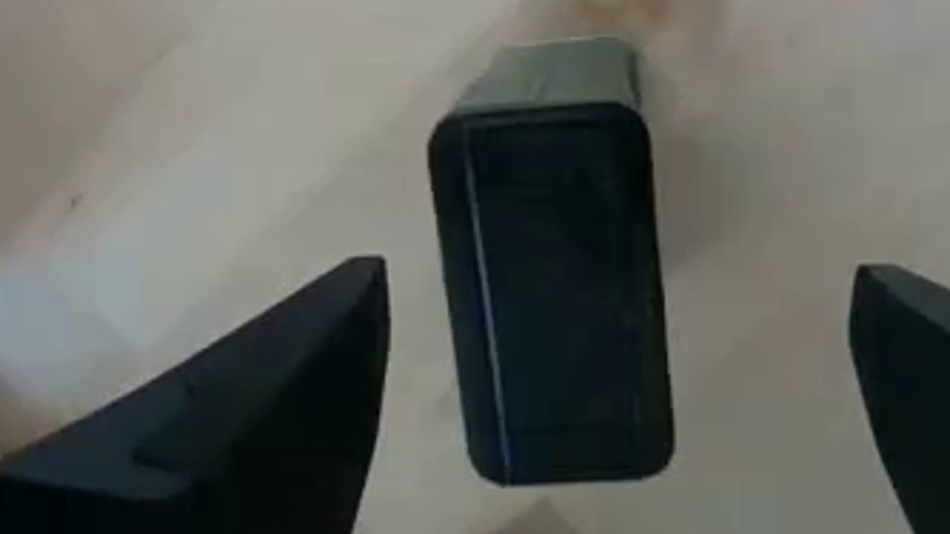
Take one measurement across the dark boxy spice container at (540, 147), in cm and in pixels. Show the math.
Real size ≈ 3.2 cm
Opposite edges: (442, 273), (658, 254)
Size in the image = √((658 − 442)² + (273 − 254)²) = 217 px
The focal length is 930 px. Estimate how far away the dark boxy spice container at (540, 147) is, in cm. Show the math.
Distance from the camera = focal length × real size / size in the image = 930 × 3.2 / 217 = 13.7 cm
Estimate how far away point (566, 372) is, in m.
0.14
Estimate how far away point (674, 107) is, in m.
0.21
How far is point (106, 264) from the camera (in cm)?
22.9
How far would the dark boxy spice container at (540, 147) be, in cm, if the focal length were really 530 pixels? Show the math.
Distance from the camera = focal length × real size / size in the image = 530 × 3.2 / 217 = 7.8 cm
